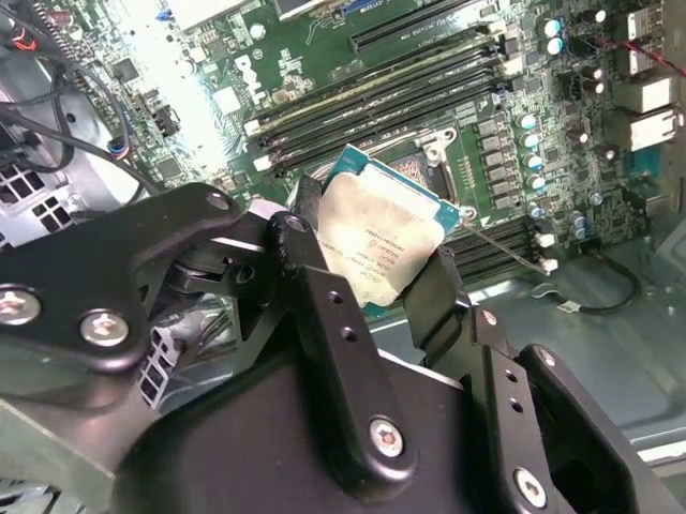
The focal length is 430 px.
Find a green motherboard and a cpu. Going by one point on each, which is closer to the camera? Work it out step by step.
Green motherboard: at (281, 48), depth ≈ 23.5 cm
Cpu: at (381, 237), depth ≈ 14.2 cm
Compare the depths: 14.2 < 23.5
Answer: cpu
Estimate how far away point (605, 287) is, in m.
0.27
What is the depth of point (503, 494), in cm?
6.4
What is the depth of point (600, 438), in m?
0.09
